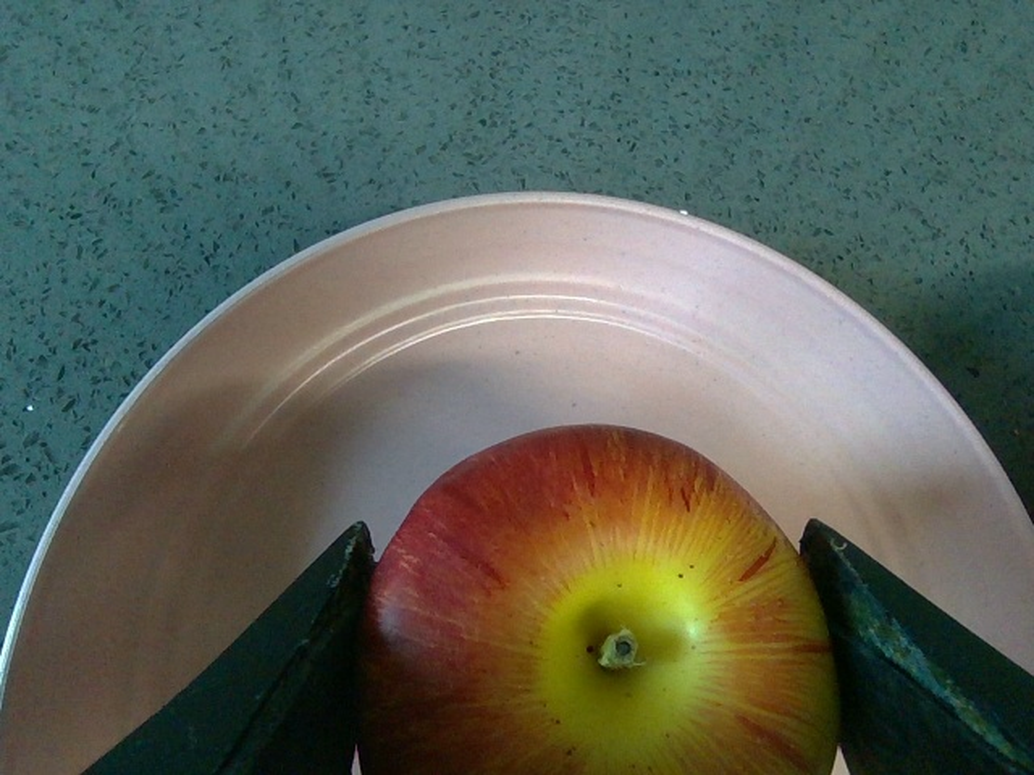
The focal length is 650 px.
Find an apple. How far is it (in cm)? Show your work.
Pixel: (598, 535)
Edge pixels: (367, 600), (818, 600)
Span in the image = 818 - 367 = 451 px
Real span ≈ 5.9 cm
Distance from the camera = focal length · real span / span in the image = 650 · 5.9 / 451 = 8.5 cm
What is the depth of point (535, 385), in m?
0.158
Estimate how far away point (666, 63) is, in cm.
21.0
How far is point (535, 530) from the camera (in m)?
0.081
